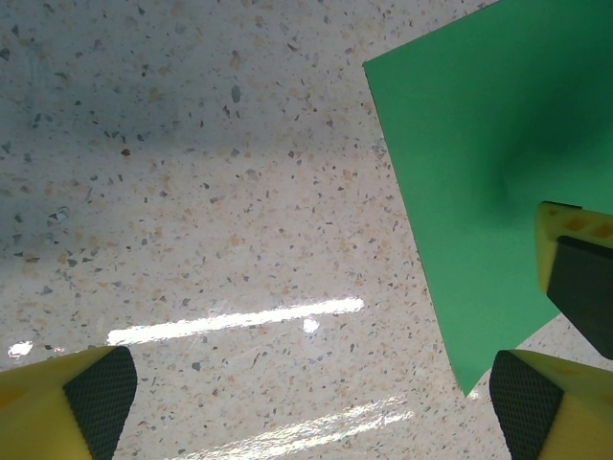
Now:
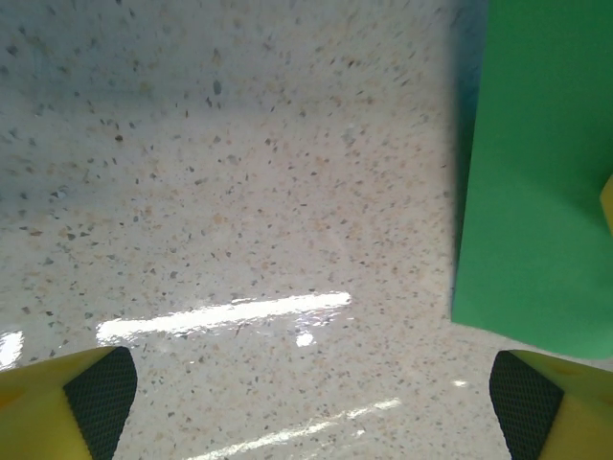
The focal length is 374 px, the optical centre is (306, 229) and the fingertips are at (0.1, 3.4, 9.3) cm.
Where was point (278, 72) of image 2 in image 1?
[303, 76]
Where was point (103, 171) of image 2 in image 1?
[108, 189]
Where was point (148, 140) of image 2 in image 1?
[159, 154]
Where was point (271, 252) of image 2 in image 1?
[293, 275]
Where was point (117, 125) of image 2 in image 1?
[123, 137]
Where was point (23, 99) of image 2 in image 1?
[16, 109]
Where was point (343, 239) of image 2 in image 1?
[370, 259]
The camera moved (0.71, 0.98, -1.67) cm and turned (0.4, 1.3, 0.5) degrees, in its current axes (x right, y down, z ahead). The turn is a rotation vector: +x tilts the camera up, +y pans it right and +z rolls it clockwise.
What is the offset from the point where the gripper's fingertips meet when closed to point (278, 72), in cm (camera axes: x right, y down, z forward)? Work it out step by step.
In image 1: (303, 76)
Lens distortion: small
With the camera's turn undone = (303, 76) rotated by (-0.4, -1.3, -0.5) degrees = (293, 79)
Parallax in x = 293 − 278 = 15 px
Pixels from centre = 293 − 306 = -13 px
Depth = (focal length × move right − pixels from centre × move ahead) ÷ parallax = (374 × 0.71 − (-13) × (-1.67)) ÷ 15 = (265.54 − 21.71) ÷ 15 = 243.83 ÷ 15 = 16.3 cm
Right of the camera = (x − centre x) × depth ÷ focal length = (278 − 306) × 16.3 ÷ 374 = -1.2 cm
Down from the camera = (y − centre y) × depth ÷ focal length = (72 − 229) × 16.3 ÷ 374 = -6.8 cm
From the fingertips = (right, down, depth) − fingertips = (-1.2, -6.8, 16.3) − (0.1, 3.4, 9.3) = (-1.3, -10.2, 7.0) cm
Between the fingers? no
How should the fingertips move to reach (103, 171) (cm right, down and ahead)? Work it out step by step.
In image 1: (108, 189)
Lens distortion: small
With the camera's turn undone = (108, 189) rotated by (-0.4, -1.3, -0.5) degrees = (97, 193)
Parallax in y = 193 − 171 = 22 px
Pixels from centre = 193 − 229 = -36 px
Depth = (focal length × move down − pixels from centre × move ahead) ÷ parallax = (374 × 0.98 − (-36) × (-1.67)) ÷ 22 = (366.52 − 60.12) ÷ 22 = 306.4 ÷ 22 = 13.9 cm
Right of the camera = (x − centre x) × depth ÷ focal length = (103 − 306) × 13.9 ÷ 374 = -7.5 cm
Down from the camera = (y − centre y) × depth ÷ focal length = (171 − 229) × 13.9 ÷ 374 = -2.2 cm
From the fingertips = (right, down, depth) − fingertips = (-7.5, -2.2, 13.9) − (0.1, 3.4, 9.3) = (-7.6, -5.6, 4.6) cm
Between the fingers? no
